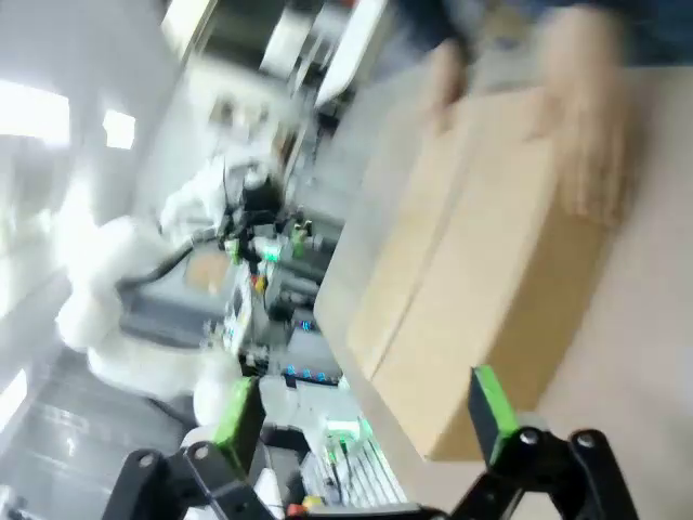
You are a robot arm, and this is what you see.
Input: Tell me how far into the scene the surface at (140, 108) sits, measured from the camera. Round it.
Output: 3.5 m.
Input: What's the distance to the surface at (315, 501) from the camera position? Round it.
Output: 0.9 m.
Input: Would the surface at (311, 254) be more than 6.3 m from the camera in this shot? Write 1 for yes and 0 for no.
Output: 0
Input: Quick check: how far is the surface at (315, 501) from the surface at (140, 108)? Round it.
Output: 4.1 m.
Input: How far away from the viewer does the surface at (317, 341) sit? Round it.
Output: 2.4 m.
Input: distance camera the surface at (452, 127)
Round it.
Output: 0.4 m.
